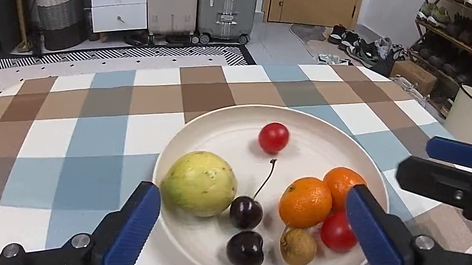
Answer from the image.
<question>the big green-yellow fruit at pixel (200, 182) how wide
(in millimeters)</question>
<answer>about 58 mm</answer>
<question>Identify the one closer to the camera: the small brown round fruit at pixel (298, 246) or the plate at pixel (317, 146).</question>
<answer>the small brown round fruit</answer>
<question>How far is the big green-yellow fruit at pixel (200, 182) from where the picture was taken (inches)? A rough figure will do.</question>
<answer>about 8 in</answer>
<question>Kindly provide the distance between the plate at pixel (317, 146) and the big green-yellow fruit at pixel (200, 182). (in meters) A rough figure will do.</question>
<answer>about 0.17 m</answer>
